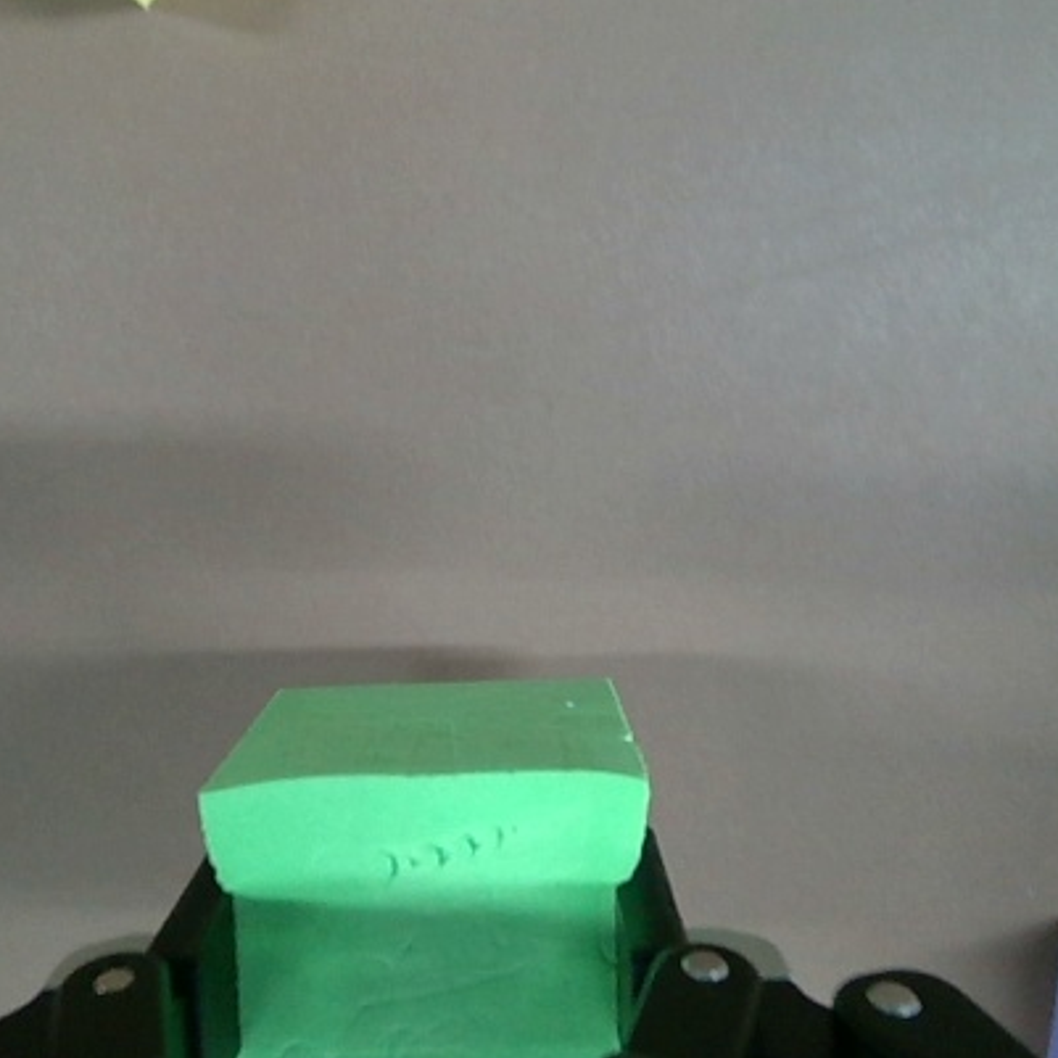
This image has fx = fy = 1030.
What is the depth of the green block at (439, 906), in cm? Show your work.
Physical span ≈ 5.0 cm
Opposite edges: (238, 906), (613, 906)
Span in pixels = 613 − 238 = 375 px
Depth = focal length × physical span / span in pixels = 1030 × 5.0 / 375 = 13.7 cm
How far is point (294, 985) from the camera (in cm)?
13.4
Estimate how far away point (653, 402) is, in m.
0.24
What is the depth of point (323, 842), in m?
0.13
